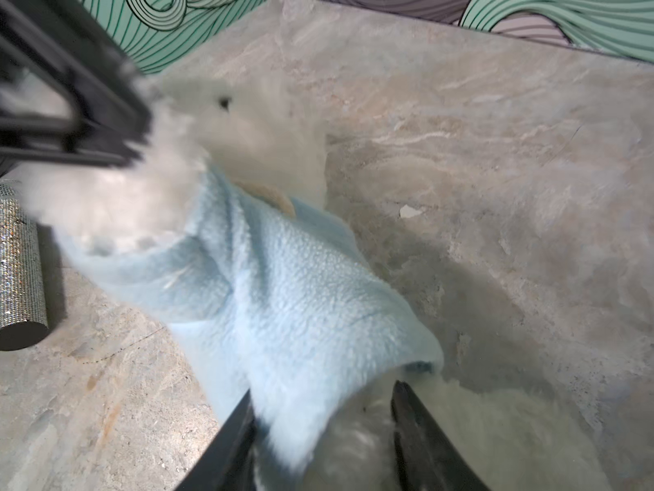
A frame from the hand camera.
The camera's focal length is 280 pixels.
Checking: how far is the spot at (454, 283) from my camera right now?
22.8 centimeters
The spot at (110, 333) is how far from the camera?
26.7 centimeters
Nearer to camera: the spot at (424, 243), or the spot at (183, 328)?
the spot at (183, 328)
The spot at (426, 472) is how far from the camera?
6.2 centimeters
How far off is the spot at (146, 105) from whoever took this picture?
6.4 centimeters
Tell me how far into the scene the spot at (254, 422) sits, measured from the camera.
7.6 centimeters
